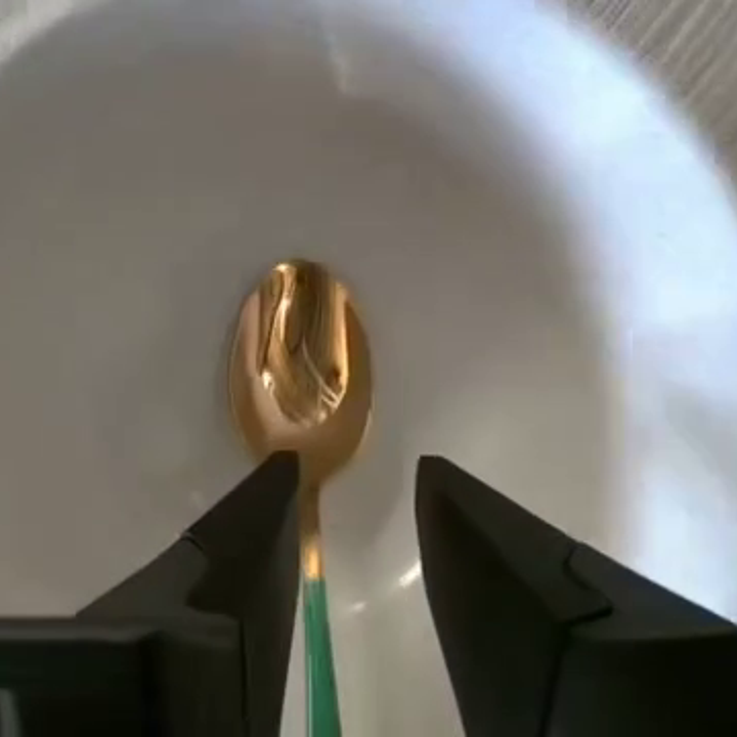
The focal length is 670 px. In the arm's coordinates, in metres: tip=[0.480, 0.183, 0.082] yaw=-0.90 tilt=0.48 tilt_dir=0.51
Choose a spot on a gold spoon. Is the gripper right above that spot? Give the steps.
Gold spoon: pixel (293, 371)
Spot straight below the gripper: (332, 477)
Gap right in the picture ≈ -0.011 m
Gap up in the picture ≈ 0.027 m
Picture right, in the arm's axes = (cos(yaw), sin(yaw)) = (cos(-0.90), sin(-0.90)) = (0.622, -0.783)
Picture up, in the arm's axes = (-sin(yaw), cos(yaw)) = (0.783, 0.622)
Move = gap right · picture right + gap up · picture up = -0.011 · (0.622, -0.783) + 0.027 · (0.783, 0.622) = (0.014, 0.025) m
New position = tip + move = (0.480, 0.183) + (0.014, 0.025) = (0.494, 0.208) m
Distance to move = √(0.014² + 0.025²) = 0.029 m
Lined up (within 0.02 m)? 0.029 ≥ 0.02, so no
